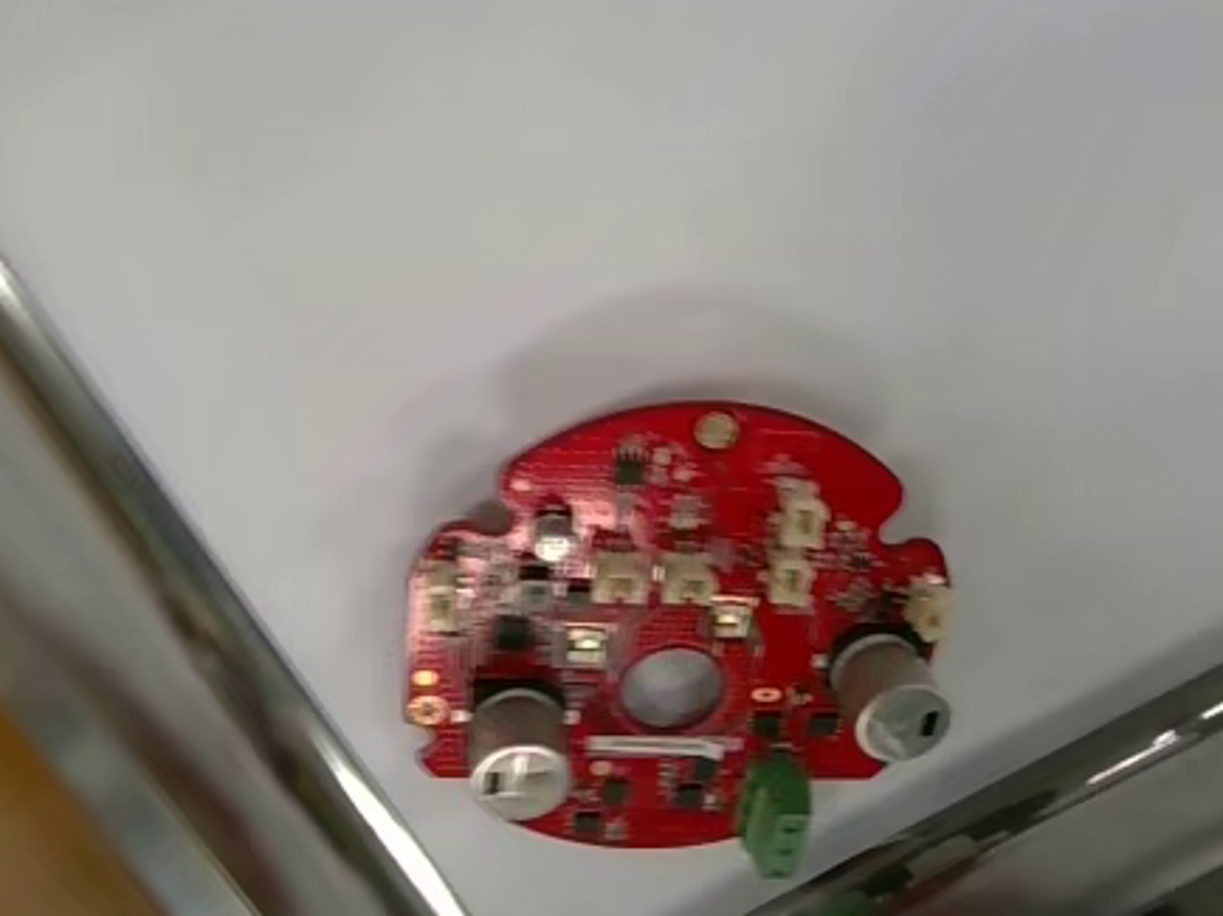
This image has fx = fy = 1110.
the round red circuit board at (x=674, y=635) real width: 86 millimeters
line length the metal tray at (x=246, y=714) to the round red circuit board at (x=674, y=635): 72 millimeters
